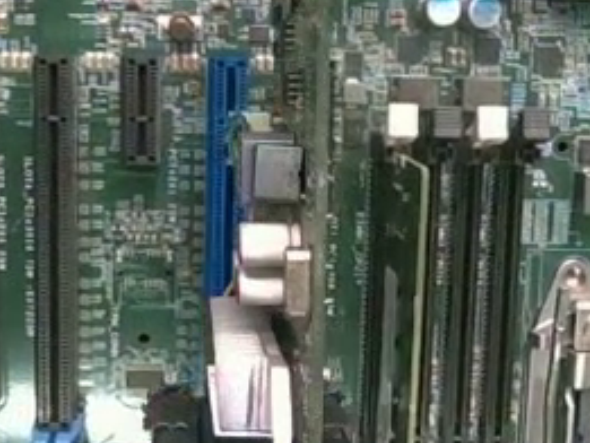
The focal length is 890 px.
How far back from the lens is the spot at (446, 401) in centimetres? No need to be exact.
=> approx. 23 cm
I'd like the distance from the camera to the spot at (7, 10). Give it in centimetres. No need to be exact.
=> approx. 20 cm
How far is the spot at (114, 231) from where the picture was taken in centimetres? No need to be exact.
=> approx. 21 cm
